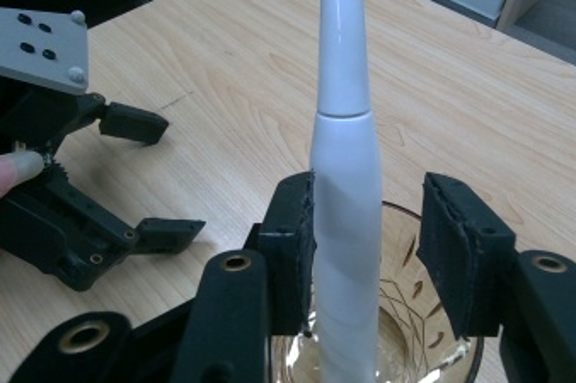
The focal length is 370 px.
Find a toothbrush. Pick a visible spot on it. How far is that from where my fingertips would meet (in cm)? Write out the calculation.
Where the fingertips would meet: at (366, 200), depth ≈ 11.2 cm
Toothbrush: at (346, 154), depth ≈ 8.7 cm
Forward = object depth − fingertip depth = 8.7 − 11.2 = -2.5 cm
Right of the fingertips ≈ -0.6 cm
Down from the fingertips ≈ -1.2 cm
Distance = √(forward² + right² + down²) = √((-2.5)² + (-0.6)² + (-1.2)²) = 2.8 cm
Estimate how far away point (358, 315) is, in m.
0.12
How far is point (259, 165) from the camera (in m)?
0.27
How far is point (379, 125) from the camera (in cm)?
29.5
